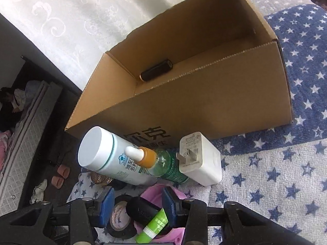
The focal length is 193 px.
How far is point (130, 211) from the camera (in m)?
0.219
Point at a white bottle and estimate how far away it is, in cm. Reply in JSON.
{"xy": [109, 157], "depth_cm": 19.7}
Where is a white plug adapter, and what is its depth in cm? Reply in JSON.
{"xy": [200, 161], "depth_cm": 16.5}
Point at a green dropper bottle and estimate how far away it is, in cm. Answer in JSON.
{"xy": [158, 162], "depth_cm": 19.2}
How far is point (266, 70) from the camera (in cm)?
12.1
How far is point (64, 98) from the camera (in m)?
2.336
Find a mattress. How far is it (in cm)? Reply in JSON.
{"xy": [22, 144], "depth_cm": 168.0}
